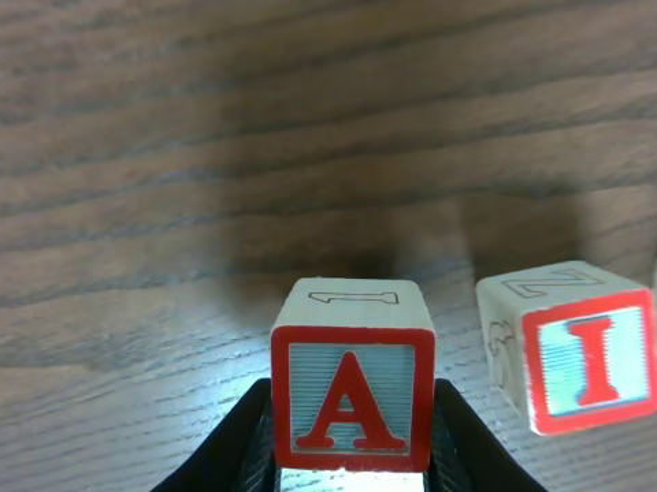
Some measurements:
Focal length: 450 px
Checking: how far is the spot at pixel 527,293 from my camera right now? I need it in m.
About 0.101 m.
how far the spot at pixel 527,293 from the spot at pixel 136,209
I need it in m.
About 0.102 m.
The spot at pixel 294,372 and the spot at pixel 140,414: which is further from the camera?
The spot at pixel 140,414.
How far back from the lens is the spot at pixel 230,350? I need it in m.
About 0.126 m.
How much distance separates the camera from the spot at pixel 123,440? I need it in m.
About 0.131 m.
Length of the straight line joining the spot at pixel 140,414 and the spot at pixel 294,372? I need it in m.
About 0.074 m.
What is the depth value of the spot at pixel 266,305? I need it in m.
About 0.124 m.
How far apart, point to point, are the spot at pixel 123,440 and the spot at pixel 266,305? I need it in m.
About 0.059 m.
